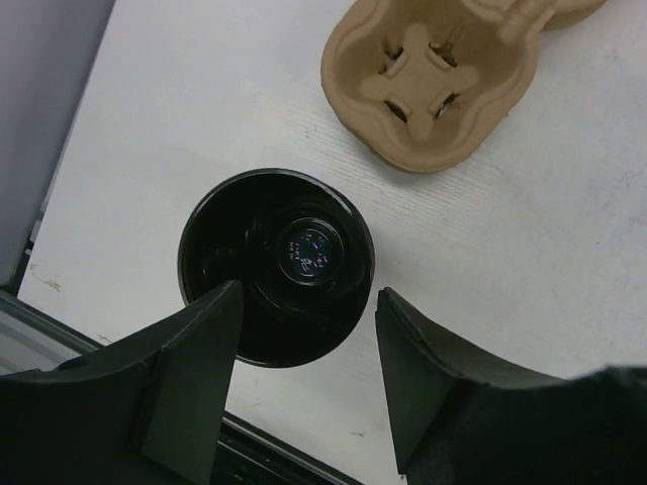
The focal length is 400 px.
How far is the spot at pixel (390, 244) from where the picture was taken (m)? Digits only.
0.293
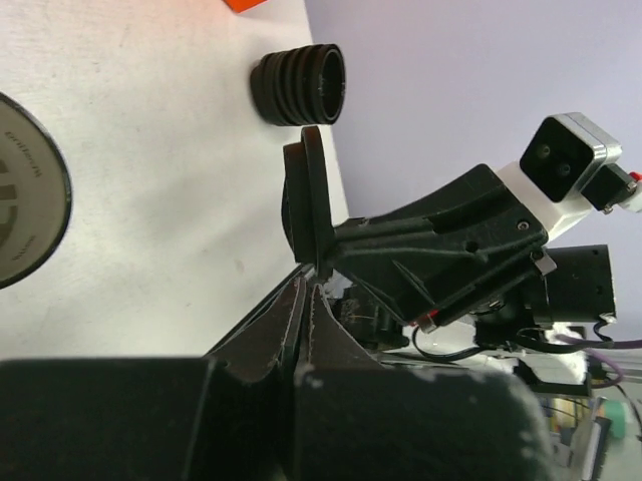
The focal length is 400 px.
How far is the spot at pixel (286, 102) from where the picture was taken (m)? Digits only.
0.459
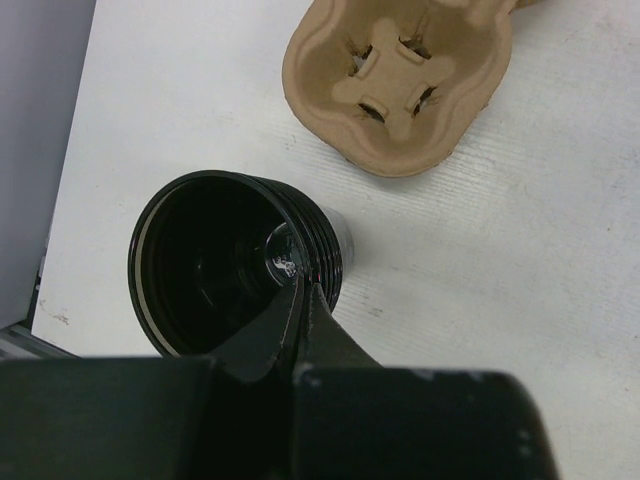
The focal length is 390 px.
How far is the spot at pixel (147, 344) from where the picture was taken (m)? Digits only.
0.331
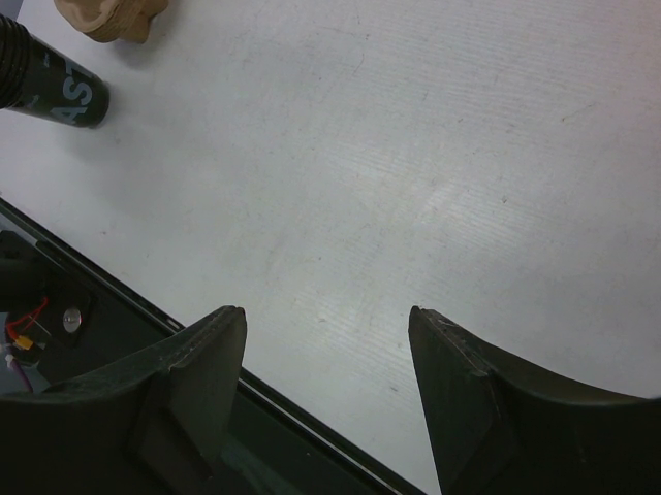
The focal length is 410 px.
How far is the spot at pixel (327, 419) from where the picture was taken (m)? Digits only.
0.334
